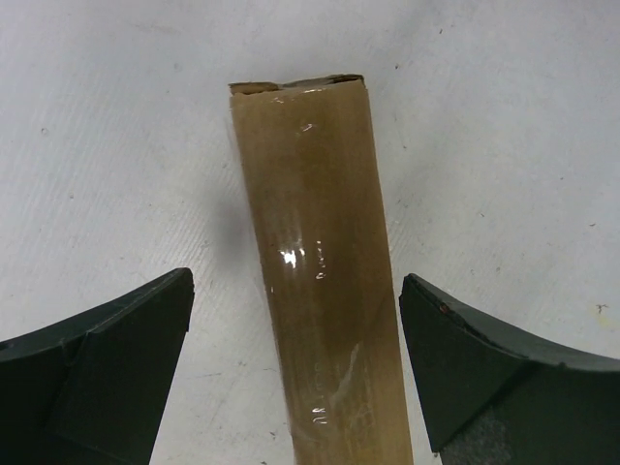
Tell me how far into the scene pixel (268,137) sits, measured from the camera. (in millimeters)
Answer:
142mm.
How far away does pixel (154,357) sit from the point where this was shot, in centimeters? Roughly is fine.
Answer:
11cm.
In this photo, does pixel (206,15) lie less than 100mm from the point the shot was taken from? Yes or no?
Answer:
No.
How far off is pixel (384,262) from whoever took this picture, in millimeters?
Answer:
159mm.
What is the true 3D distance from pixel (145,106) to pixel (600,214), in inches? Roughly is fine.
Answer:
12in.
